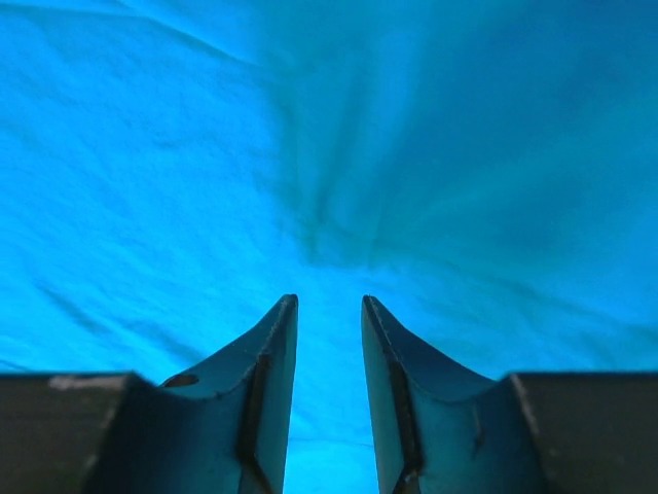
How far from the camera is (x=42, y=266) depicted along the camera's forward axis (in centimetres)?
20.0

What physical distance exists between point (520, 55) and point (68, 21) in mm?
144

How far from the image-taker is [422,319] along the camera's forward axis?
18.3 centimetres

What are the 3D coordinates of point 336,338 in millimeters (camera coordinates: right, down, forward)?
(2, 42, 198)

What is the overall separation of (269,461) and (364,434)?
0.17m

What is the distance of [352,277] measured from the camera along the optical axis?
17.5 cm

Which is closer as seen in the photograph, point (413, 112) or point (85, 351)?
point (413, 112)

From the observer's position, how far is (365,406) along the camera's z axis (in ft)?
0.74

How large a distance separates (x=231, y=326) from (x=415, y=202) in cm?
11.4

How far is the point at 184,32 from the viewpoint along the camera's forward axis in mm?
128

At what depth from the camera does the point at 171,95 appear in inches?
5.54

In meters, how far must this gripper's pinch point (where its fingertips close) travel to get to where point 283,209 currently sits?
0.04

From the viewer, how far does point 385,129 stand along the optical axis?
135mm

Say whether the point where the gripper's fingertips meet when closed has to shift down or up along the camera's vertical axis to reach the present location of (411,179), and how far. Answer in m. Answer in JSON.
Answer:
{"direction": "up", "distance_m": 0.045}

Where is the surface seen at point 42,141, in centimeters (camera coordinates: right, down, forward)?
(-11.6, -4.4, 15.9)

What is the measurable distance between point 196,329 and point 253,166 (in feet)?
0.34

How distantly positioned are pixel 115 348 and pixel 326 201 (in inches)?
6.40

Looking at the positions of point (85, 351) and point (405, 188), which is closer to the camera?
point (405, 188)

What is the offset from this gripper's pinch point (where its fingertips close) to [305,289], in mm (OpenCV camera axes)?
(-11, -2, 34)

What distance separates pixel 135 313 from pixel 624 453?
22.0cm

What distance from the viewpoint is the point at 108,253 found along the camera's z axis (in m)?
0.19

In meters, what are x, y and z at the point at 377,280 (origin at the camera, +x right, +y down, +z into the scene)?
(0.019, 0.012, 0.174)

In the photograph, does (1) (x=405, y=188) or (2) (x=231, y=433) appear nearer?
(2) (x=231, y=433)

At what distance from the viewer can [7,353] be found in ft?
0.82

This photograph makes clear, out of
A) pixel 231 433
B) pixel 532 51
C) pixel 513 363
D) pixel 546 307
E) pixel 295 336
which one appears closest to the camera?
pixel 231 433

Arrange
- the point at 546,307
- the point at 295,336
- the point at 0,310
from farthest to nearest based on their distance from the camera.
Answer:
the point at 0,310 > the point at 546,307 > the point at 295,336

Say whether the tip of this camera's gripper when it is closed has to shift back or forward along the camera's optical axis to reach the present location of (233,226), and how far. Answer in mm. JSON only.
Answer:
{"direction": "forward", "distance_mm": 20}
